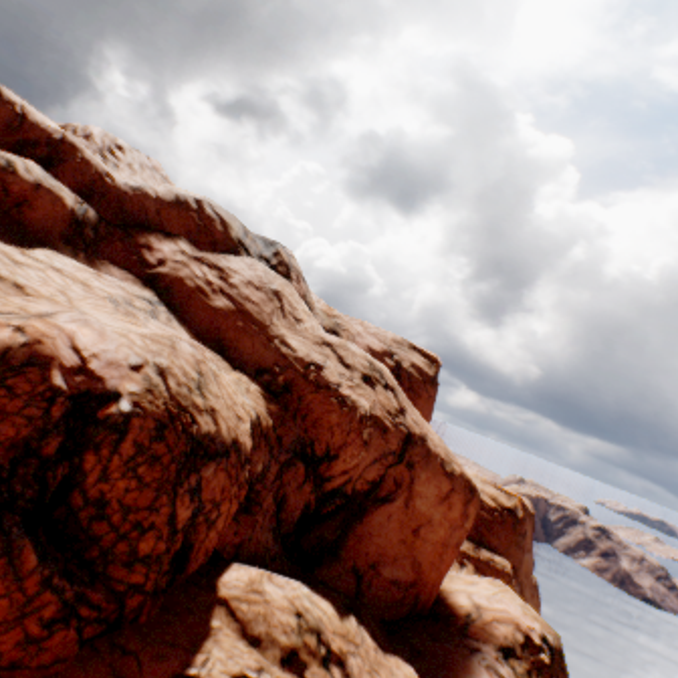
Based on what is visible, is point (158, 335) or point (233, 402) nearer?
point (158, 335)

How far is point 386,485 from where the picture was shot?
34.7 metres

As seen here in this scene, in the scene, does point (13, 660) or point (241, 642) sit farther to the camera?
point (241, 642)

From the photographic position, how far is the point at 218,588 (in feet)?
72.9

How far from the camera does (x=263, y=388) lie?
98.1 feet

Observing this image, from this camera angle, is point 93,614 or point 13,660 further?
point 93,614

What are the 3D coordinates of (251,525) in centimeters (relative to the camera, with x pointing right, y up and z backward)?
(-350, -716, -2631)

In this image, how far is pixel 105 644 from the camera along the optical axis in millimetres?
18440

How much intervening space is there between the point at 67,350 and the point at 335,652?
44.5ft

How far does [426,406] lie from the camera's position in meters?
44.9

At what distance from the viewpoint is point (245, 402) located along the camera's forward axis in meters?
26.3

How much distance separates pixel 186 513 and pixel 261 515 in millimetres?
7448

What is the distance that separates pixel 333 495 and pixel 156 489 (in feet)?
45.0

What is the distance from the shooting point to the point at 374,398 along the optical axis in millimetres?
33606

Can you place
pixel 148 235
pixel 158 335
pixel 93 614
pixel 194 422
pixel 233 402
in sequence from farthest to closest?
pixel 148 235, pixel 233 402, pixel 158 335, pixel 194 422, pixel 93 614

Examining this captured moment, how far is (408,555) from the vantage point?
35789 millimetres

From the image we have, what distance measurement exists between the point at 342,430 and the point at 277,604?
9.40 m

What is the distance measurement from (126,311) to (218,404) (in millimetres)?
5611

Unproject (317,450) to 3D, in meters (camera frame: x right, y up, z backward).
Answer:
(-1.03, -4.99, -30.59)

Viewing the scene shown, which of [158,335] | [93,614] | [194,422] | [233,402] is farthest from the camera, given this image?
[233,402]

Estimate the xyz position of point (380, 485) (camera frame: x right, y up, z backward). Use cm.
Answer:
(206, -733, -3451)

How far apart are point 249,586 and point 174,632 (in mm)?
3767

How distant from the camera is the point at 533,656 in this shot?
36.2 m
